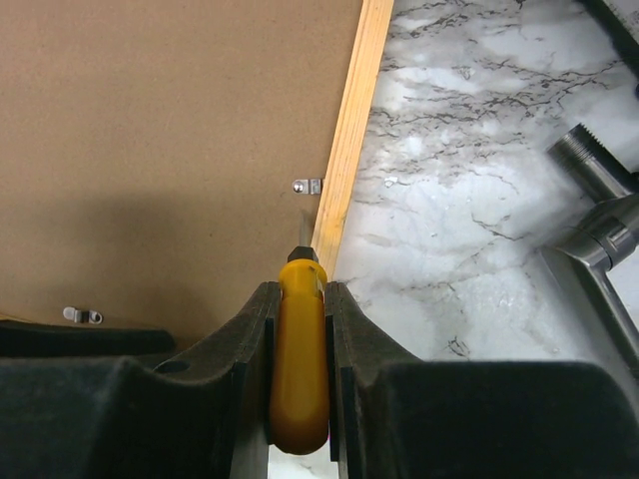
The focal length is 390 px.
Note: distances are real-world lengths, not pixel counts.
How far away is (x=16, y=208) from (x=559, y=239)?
11.51 inches

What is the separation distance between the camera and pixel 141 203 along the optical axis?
0.710 ft

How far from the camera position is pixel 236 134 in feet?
0.680

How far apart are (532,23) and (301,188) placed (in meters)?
0.146

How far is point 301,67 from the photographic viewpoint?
20.0 centimetres

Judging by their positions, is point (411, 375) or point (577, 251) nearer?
point (411, 375)

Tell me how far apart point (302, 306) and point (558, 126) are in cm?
17.3

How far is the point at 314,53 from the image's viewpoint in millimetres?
199

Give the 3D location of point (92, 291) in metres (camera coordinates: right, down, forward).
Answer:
(-0.134, 0.029, 0.227)

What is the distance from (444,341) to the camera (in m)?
0.225

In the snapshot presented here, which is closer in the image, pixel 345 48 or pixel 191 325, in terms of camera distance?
pixel 345 48

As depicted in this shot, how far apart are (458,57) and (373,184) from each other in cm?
7.9

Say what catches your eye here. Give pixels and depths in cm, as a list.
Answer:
- grey metal cylinder (599, 230): 17.8 cm
- yellow-handled screwdriver (300, 359): 10.6 cm

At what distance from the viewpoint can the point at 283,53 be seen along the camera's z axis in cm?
20.0

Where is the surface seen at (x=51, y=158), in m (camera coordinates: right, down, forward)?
(-0.152, -0.047, 0.217)

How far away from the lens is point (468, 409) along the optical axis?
1.23 inches

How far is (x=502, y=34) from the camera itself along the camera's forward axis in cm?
20.0

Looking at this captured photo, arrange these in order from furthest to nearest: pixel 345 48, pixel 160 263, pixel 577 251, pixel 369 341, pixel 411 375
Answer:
1. pixel 160 263
2. pixel 345 48
3. pixel 577 251
4. pixel 369 341
5. pixel 411 375
